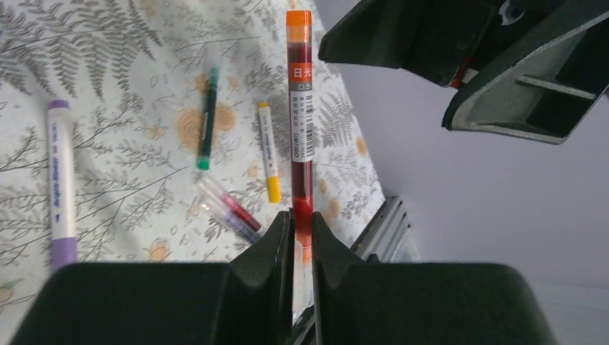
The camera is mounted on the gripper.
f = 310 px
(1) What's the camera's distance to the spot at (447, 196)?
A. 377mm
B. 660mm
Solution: B. 660mm
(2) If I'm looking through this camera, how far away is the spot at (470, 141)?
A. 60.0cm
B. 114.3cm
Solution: A. 60.0cm
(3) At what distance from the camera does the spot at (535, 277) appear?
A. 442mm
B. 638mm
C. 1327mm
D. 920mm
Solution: B. 638mm
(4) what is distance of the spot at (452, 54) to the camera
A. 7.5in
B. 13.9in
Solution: A. 7.5in
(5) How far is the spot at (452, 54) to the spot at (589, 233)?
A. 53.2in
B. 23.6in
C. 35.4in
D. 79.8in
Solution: B. 23.6in
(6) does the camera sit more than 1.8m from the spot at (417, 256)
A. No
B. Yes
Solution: A. No
